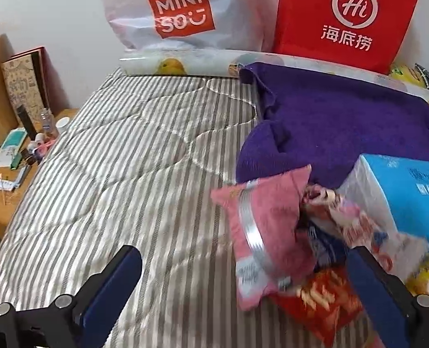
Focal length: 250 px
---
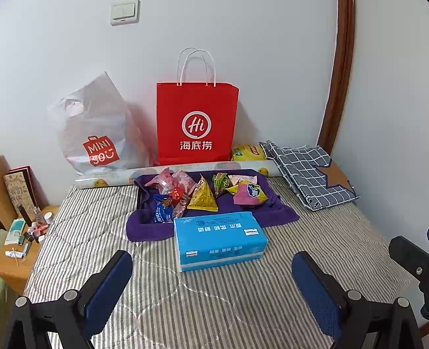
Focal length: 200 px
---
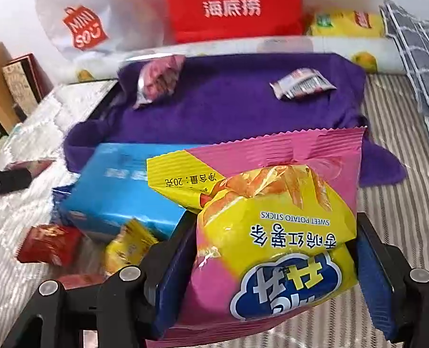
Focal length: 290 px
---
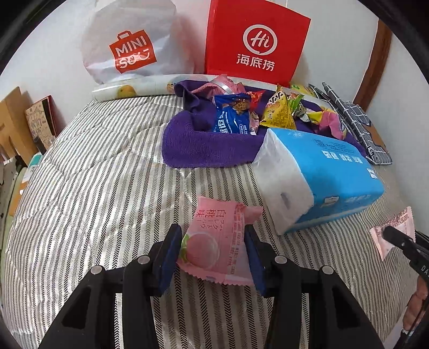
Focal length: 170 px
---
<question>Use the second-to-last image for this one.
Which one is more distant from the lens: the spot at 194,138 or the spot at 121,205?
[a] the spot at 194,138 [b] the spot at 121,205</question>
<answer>[a] the spot at 194,138</answer>
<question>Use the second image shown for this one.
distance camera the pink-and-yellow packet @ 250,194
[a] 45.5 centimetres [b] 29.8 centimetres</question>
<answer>[a] 45.5 centimetres</answer>
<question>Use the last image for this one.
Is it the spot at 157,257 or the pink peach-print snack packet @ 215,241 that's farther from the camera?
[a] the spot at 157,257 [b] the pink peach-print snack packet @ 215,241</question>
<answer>[b] the pink peach-print snack packet @ 215,241</answer>
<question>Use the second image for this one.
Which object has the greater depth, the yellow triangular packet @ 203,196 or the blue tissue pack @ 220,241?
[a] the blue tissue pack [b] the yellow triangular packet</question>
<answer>[b] the yellow triangular packet</answer>
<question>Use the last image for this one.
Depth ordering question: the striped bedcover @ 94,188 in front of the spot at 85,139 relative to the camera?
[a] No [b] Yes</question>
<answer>[b] Yes</answer>
